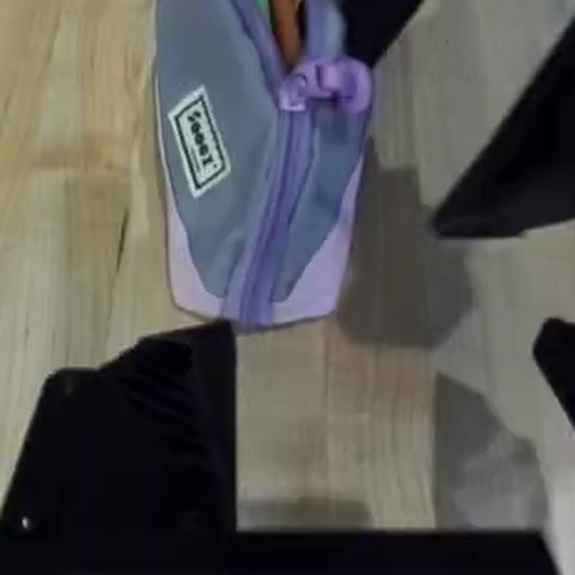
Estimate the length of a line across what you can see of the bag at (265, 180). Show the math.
Actual size ≈ 11.6 cm
Edges: (265, 8), (265, 326)
Size in pixels = 326 - 8 = 318 px
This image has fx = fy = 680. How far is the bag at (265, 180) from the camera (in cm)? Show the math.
Depth = focal length · actual size / size in pixels = 680 · 11.6 / 318 = 24.8 cm
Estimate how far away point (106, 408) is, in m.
0.116
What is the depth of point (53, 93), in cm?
32.9
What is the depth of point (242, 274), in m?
0.252
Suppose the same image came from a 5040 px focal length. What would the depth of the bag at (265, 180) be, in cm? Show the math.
Depth = focal length · actual size / size in pixels = 5040 · 11.6 / 318 = 183.8 cm
